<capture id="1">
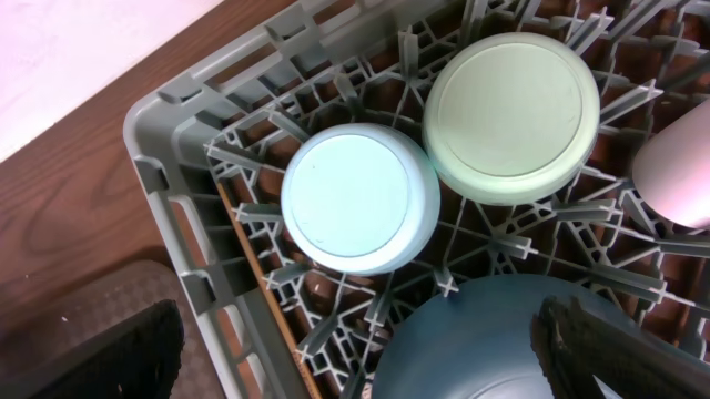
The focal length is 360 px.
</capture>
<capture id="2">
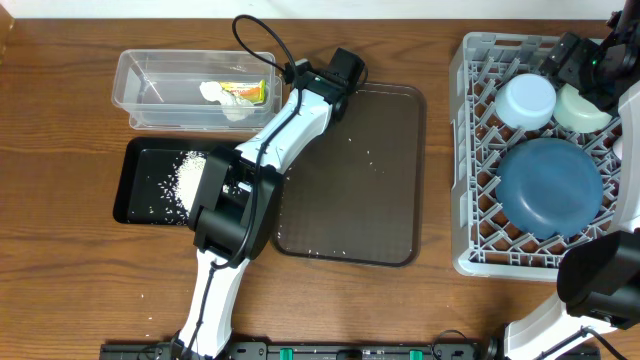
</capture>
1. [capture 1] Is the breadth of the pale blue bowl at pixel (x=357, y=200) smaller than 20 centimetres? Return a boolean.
true
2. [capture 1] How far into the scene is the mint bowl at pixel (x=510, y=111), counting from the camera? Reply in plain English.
Somewhere near 21.6 centimetres.
